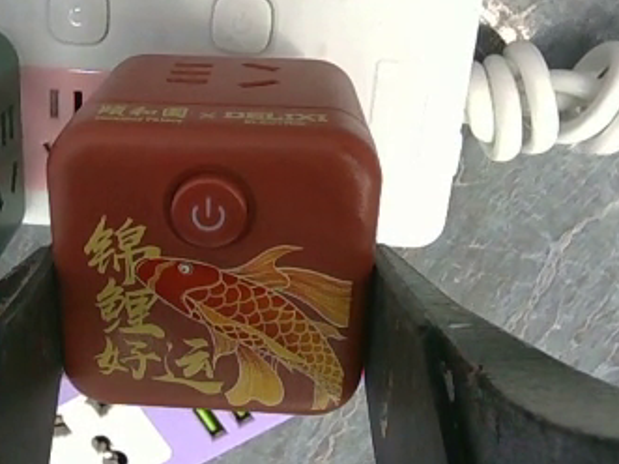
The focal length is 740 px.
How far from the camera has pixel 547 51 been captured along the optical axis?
8.88 inches

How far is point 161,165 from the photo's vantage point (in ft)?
0.39

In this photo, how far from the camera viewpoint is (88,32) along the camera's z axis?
17.8 cm

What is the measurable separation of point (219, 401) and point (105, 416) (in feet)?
0.32

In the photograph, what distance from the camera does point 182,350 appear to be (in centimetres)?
13.2

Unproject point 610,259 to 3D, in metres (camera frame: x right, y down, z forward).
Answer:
(0.099, 0.008, 0.256)

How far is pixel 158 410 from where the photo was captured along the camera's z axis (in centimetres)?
22.2

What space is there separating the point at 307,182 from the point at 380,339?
0.106 feet

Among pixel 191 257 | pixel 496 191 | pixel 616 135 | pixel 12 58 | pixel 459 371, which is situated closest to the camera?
pixel 459 371

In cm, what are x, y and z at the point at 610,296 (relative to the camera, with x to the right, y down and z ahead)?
(10.1, 2.1, 26.2)

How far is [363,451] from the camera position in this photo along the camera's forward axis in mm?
277

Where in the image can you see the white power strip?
[159,0]

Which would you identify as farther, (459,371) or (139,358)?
(139,358)

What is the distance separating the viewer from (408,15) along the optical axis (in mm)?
186

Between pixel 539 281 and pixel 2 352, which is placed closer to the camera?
pixel 2 352

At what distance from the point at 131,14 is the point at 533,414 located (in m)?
0.14

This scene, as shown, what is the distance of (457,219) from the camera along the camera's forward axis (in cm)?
24.4

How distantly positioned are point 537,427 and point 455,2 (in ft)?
0.46
